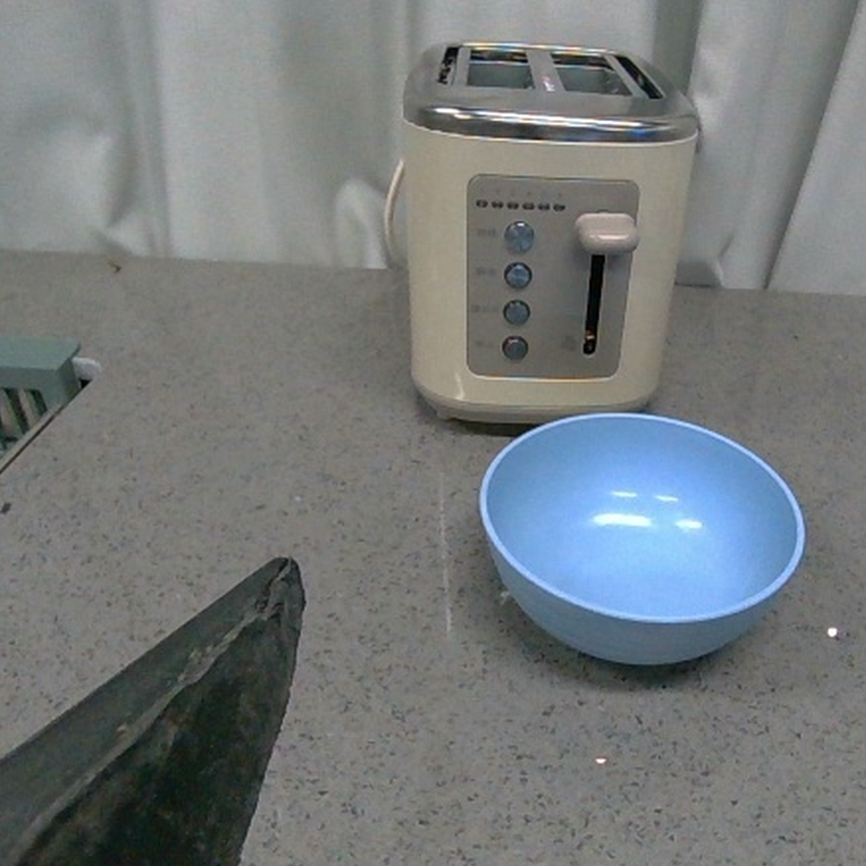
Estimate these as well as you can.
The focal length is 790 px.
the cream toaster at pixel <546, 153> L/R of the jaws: Left.
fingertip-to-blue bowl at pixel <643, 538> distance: 11.7 in.
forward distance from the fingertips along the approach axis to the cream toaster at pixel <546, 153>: 12.8 in.
